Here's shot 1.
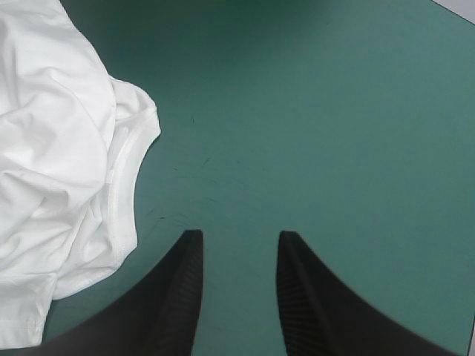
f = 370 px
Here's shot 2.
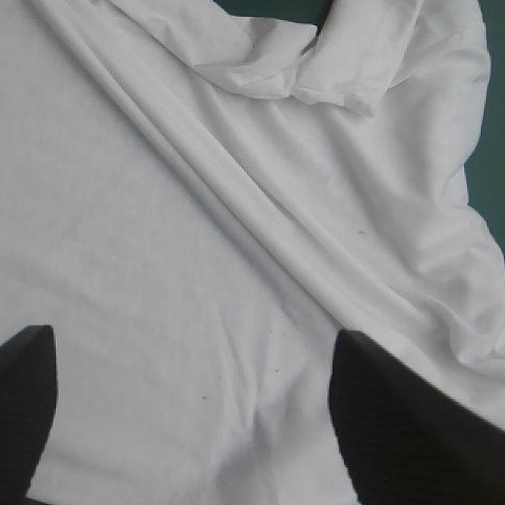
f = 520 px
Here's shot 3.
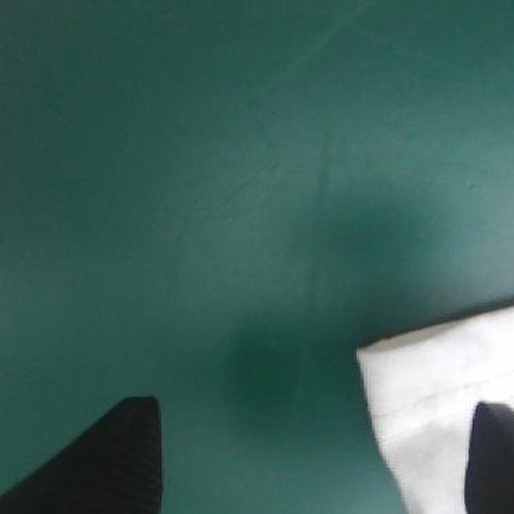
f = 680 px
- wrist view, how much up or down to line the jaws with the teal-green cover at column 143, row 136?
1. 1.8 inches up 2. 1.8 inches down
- 1
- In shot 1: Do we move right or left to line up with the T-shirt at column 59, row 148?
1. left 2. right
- 1
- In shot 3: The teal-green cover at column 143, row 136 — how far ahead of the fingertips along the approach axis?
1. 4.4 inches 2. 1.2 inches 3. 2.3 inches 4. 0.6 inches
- 3
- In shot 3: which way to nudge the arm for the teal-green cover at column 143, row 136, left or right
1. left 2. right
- 1
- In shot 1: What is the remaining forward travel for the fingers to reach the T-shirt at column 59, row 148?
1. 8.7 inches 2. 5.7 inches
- 1
